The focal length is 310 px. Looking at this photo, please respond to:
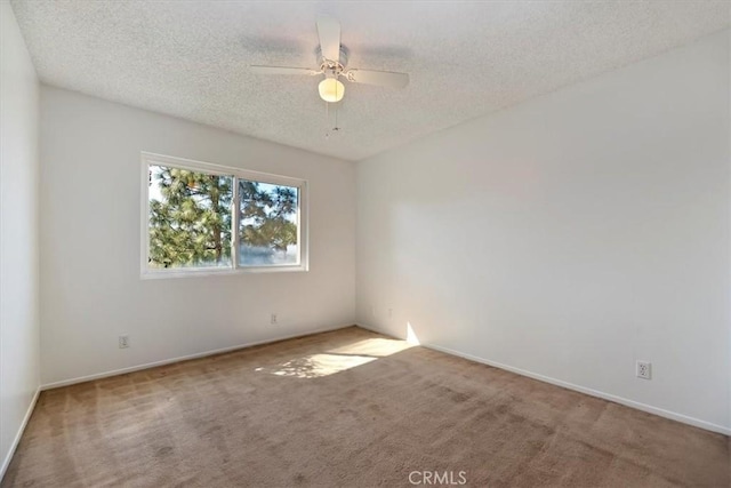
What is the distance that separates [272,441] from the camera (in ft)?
6.46

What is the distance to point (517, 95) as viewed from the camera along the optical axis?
2850mm

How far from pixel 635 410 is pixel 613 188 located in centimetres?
168

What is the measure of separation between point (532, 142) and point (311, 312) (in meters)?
3.36

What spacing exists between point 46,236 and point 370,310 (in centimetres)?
359

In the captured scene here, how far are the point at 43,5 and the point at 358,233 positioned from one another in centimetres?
375

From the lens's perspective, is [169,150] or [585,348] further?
[169,150]

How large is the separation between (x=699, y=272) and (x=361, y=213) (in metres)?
3.64

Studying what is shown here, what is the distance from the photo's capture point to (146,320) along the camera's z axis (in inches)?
122

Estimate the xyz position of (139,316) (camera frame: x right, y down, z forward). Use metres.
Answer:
(-2.21, 0.71, 3.07)

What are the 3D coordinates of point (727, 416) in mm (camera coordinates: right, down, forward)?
(2338, 1115, 2021)

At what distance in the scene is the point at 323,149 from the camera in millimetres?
4312

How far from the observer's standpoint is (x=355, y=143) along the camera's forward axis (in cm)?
409

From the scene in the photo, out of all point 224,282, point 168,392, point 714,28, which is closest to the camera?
point 714,28

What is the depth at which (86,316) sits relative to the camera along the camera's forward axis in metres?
2.80

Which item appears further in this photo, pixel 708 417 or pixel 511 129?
pixel 511 129

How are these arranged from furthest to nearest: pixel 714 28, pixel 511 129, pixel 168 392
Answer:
pixel 511 129, pixel 168 392, pixel 714 28

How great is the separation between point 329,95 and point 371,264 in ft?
9.60

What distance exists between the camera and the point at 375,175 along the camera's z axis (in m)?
4.61

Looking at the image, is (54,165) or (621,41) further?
(54,165)

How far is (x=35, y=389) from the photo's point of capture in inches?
97.2

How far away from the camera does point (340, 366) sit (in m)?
3.21

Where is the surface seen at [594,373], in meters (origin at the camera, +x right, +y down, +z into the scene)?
(1.87, 1.05, 2.55)
